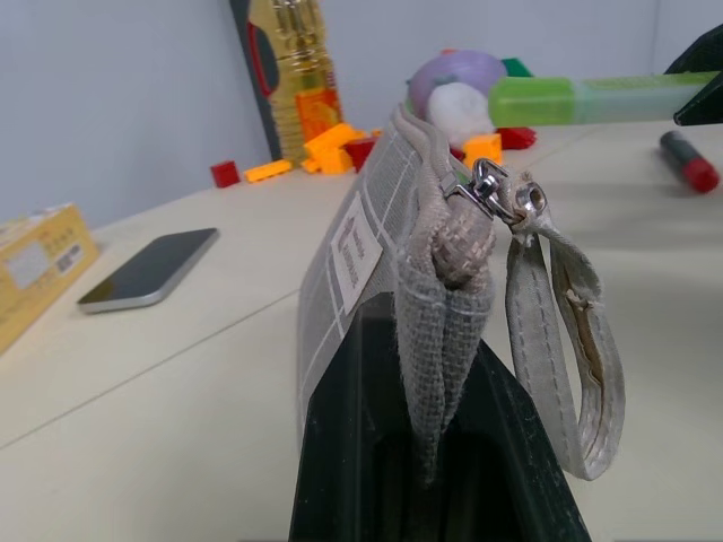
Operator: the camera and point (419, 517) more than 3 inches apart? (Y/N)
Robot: N
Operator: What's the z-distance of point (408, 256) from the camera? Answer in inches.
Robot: 2.4 inches
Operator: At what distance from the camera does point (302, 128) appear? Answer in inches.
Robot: 22.8 inches
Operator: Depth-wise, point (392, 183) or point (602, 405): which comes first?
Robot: point (602, 405)
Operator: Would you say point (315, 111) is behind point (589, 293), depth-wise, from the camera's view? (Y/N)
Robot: Y
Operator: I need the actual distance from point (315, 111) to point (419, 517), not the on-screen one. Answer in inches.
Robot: 22.6 inches
